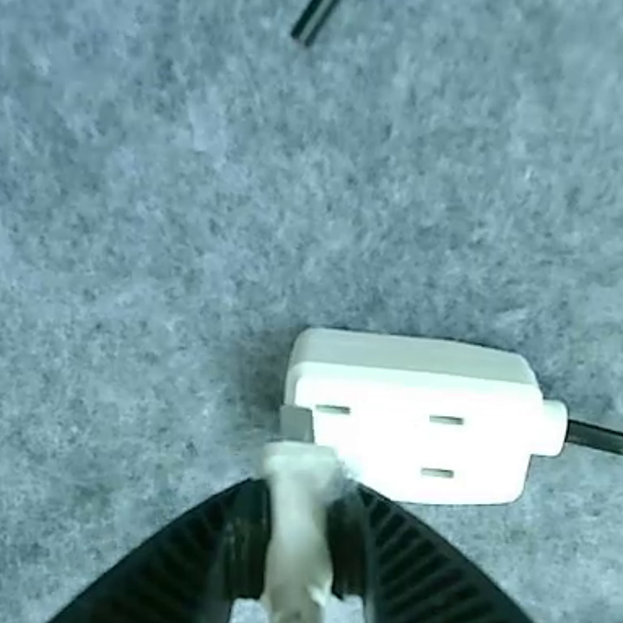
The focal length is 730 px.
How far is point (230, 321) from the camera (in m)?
0.153
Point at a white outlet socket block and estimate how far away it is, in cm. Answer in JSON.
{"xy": [417, 417], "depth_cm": 14.0}
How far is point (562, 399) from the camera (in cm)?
16.1
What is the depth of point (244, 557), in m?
0.117
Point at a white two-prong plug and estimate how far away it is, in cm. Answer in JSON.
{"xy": [296, 612], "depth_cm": 11.9}
